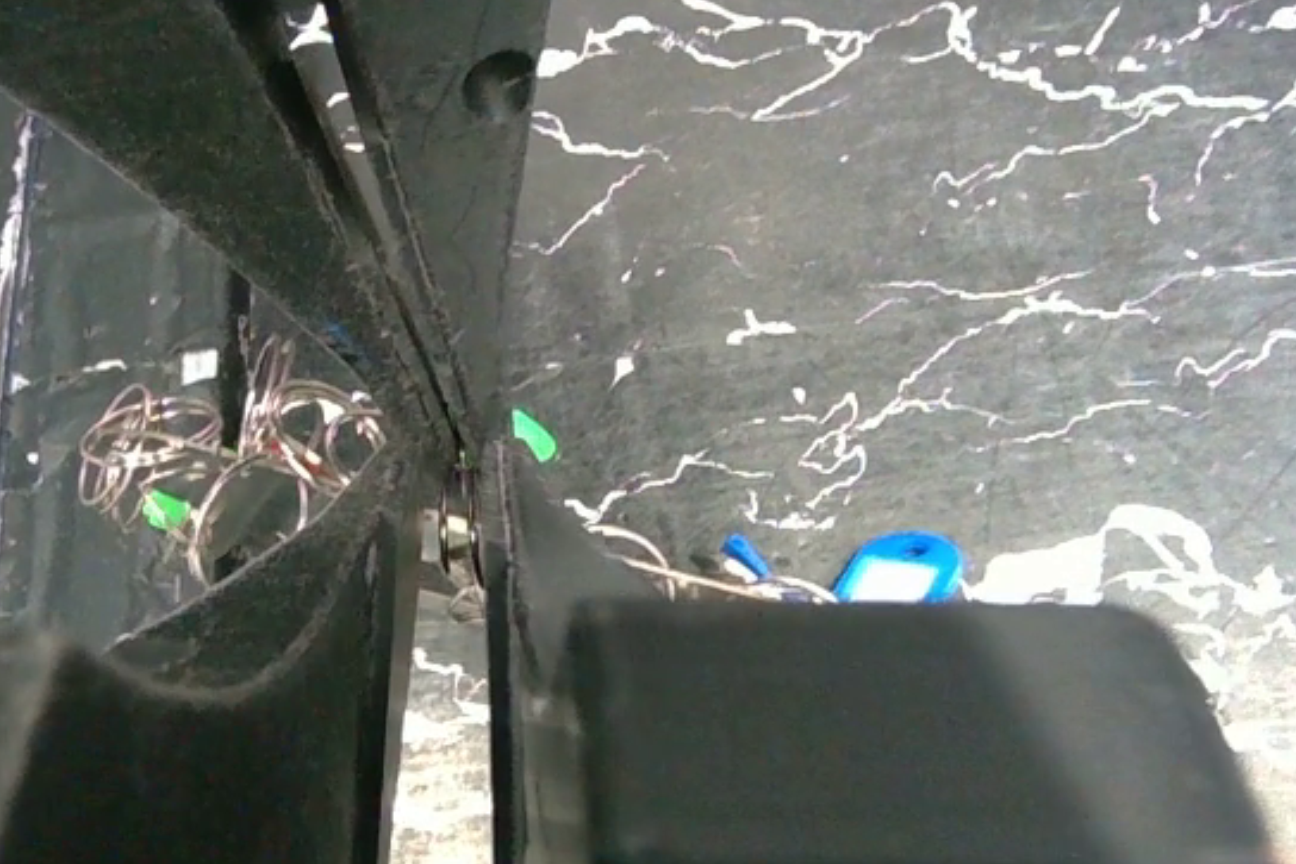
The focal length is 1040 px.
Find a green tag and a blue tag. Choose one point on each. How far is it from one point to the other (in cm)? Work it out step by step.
Green tag: pixel (167, 510), depth ≈ 26.2 cm
Blue tag: pixel (904, 570), depth ≈ 22.8 cm
Gap across the image ≈ 17.4 cm
Depth gap = 26.2 - 22.8 = 3.4 cm
Total distance = √(gap across the image² + depth gap²) = √(17.4² + 3.4²) = 17.7 cm
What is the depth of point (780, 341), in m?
0.254
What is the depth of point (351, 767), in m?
0.082
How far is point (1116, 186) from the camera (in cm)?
25.6
